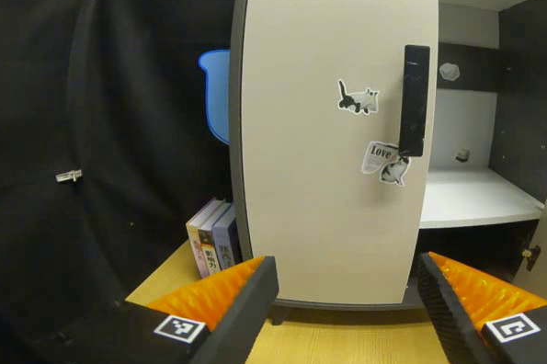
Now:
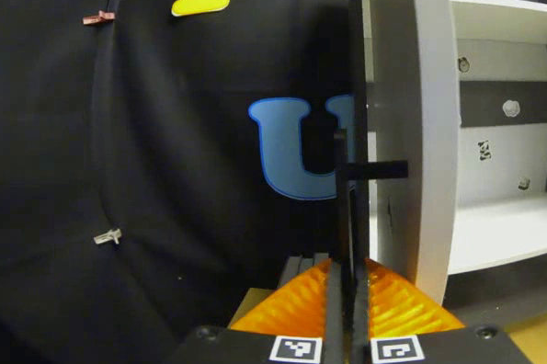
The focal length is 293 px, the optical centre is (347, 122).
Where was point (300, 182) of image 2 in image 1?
hidden
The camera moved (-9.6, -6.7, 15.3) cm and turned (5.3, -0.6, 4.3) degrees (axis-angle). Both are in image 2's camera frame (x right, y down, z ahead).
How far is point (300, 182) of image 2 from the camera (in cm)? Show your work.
Same point in image 1: hidden, so can't triangulate
Depth by eye ≈ 67.5 cm
